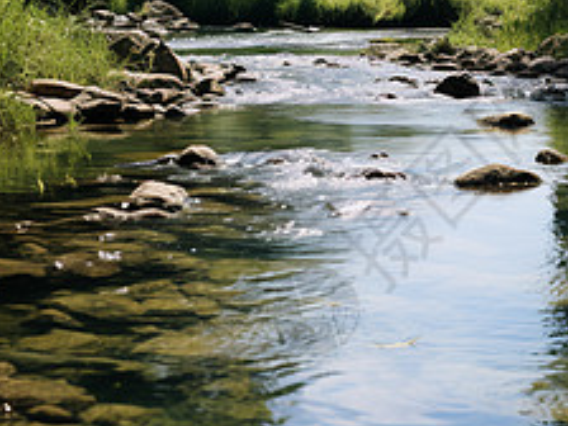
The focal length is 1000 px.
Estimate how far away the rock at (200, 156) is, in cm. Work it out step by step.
Endpoints: (174, 158), (220, 158)
Physical size ~ 34.0 cm
Apparent size = 220 - 174 = 46 px
Depth = focal length * physical size / apparent size = 1000 * 34.0 / 46 = 739.1 cm
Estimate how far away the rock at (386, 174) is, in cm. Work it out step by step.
Endpoints: (361, 173), (405, 174)
Physical size ~ 30.7 cm
Apparent size = sqrt((405 - 361)**2 + (174 - 173)**2) = 44 px
Depth = focal length * physical size / apparent size = 1000 * 30.7 / 44 = 697.7 cm
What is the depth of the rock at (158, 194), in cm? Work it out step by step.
Endpoints: (130, 193), (189, 199)
Physical size ~ 34.0 cm
Apparent size = sqrt((189 - 130)**2 + (199 - 193)**2) = 59 px
Depth = focal length * physical size / apparent size = 1000 * 34.0 / 59 = 576.3 cm
